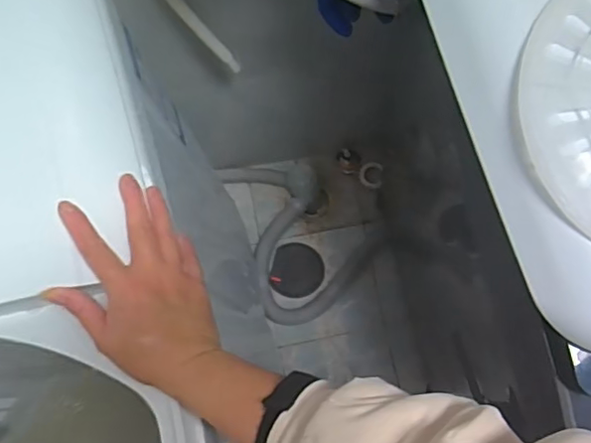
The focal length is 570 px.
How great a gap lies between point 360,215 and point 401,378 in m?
0.390

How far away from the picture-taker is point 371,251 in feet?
4.287

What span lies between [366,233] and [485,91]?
0.922 meters

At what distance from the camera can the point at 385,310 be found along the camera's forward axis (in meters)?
1.276

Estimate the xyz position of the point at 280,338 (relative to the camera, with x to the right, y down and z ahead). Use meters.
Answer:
(-0.027, 0.264, 1.289)

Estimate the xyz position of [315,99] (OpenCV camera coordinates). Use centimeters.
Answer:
(4.7, -23.5, 115.1)

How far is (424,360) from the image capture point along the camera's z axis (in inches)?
46.08

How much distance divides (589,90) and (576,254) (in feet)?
0.379

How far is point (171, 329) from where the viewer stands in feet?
1.434

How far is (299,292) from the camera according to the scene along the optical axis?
131.8 cm

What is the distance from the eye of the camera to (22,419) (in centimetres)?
89.4

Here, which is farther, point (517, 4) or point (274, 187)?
point (274, 187)

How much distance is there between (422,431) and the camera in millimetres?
304

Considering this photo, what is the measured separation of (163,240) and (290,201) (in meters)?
0.850

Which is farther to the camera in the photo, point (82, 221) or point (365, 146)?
point (365, 146)

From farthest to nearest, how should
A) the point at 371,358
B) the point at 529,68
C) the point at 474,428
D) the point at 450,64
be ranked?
the point at 371,358, the point at 450,64, the point at 529,68, the point at 474,428

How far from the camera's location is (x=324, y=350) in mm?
1252

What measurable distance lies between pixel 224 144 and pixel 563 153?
1.043 meters

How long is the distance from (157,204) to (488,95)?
27.6cm

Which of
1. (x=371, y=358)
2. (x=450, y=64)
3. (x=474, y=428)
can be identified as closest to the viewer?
(x=474, y=428)

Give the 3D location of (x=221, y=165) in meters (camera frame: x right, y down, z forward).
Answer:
(-0.160, -0.127, 1.398)

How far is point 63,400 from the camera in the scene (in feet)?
3.041

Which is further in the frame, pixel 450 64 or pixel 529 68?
pixel 450 64
